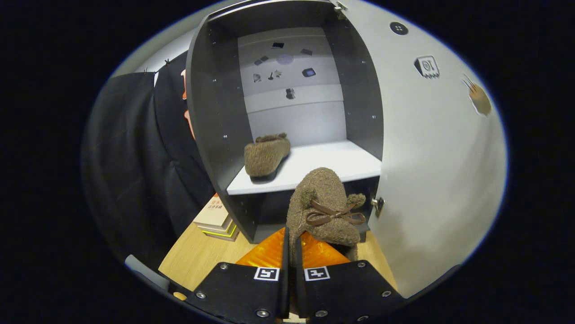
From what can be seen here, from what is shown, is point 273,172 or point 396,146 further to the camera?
point 273,172

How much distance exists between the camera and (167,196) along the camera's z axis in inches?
28.60

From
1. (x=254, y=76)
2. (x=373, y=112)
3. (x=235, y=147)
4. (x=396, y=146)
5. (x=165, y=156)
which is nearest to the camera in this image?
(x=396, y=146)

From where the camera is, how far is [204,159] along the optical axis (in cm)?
23.1

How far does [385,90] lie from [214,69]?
37.1 centimetres

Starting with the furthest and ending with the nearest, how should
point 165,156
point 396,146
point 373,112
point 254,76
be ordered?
point 165,156
point 254,76
point 373,112
point 396,146

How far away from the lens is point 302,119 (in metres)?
0.471

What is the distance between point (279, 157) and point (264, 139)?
0.301ft

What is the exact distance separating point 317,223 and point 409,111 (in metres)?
0.212

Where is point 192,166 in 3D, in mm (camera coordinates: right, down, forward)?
(-667, -13, 827)

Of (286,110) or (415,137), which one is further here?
(286,110)

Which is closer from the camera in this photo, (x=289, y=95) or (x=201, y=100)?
(x=201, y=100)

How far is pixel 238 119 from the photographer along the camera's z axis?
1.262 feet

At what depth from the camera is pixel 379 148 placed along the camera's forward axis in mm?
284

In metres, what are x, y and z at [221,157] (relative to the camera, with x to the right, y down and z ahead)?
(-0.145, -0.025, 0.279)

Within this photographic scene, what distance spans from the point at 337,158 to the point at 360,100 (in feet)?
0.631

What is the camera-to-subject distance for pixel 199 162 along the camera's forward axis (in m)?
0.819

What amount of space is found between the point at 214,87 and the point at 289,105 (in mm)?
258

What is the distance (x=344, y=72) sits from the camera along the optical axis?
340mm

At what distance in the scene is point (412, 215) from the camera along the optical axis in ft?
0.535

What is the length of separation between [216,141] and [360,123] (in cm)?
36.4

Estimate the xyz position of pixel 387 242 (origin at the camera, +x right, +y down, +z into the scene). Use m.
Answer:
(0.205, 0.184, 0.227)

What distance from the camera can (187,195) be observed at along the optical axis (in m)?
0.853
